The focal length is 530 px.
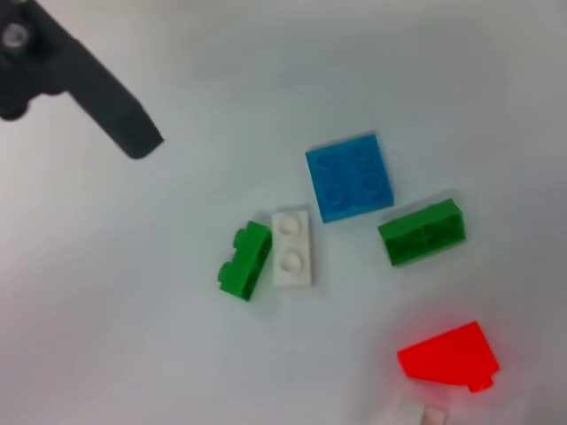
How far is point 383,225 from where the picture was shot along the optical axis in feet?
0.715

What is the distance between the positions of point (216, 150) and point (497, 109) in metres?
0.127

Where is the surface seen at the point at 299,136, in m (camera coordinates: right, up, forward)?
(0.005, 0.036, 0.249)

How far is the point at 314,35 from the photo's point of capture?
0.865 ft

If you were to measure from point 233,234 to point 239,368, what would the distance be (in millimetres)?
58

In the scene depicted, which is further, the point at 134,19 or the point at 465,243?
the point at 134,19

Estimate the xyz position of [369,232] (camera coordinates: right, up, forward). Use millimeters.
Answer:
(35, -7, 229)

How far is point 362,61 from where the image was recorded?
25.4 cm

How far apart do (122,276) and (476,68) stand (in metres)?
0.185

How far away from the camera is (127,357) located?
231 mm

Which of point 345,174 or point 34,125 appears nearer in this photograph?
point 345,174

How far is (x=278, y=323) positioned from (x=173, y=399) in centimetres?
5.3

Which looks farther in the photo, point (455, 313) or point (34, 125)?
point (34, 125)

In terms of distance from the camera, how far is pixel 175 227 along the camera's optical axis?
0.807 ft

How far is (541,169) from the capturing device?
0.736 feet

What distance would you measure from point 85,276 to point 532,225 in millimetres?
195

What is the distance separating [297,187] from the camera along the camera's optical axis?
241 millimetres

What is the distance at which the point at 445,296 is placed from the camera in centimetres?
21.6

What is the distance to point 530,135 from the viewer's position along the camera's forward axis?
0.229m

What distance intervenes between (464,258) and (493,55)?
9.5 centimetres

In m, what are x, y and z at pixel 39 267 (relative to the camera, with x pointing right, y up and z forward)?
(-0.116, -0.024, 0.252)
